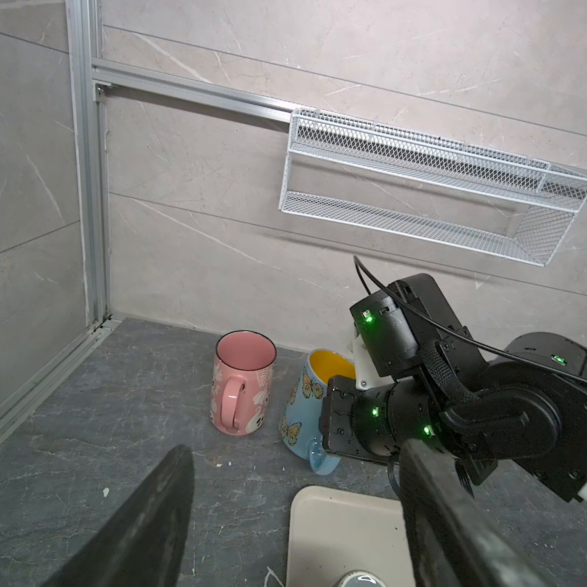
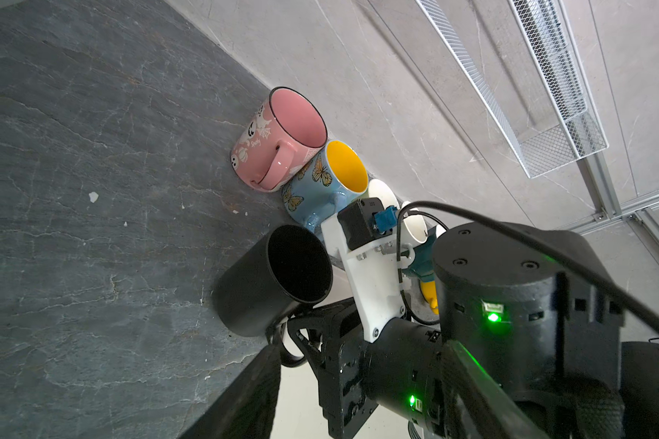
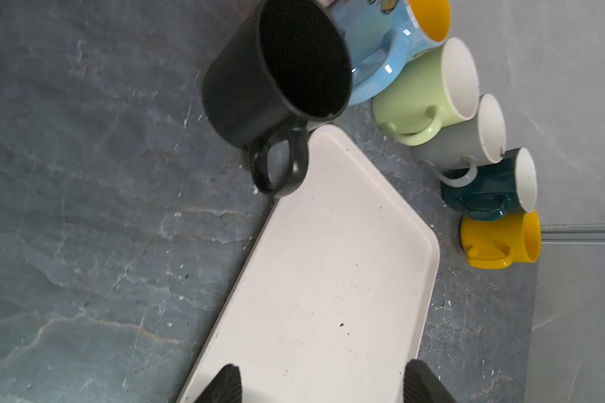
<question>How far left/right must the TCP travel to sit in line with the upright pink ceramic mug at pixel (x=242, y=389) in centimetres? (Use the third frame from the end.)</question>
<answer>7.0 centimeters left.</answer>
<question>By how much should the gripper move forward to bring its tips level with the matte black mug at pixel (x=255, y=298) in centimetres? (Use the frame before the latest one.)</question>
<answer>Approximately 12.1 centimeters.</answer>
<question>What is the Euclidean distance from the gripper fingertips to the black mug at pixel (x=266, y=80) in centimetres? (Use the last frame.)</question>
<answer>Approximately 15.4 centimeters.</answer>
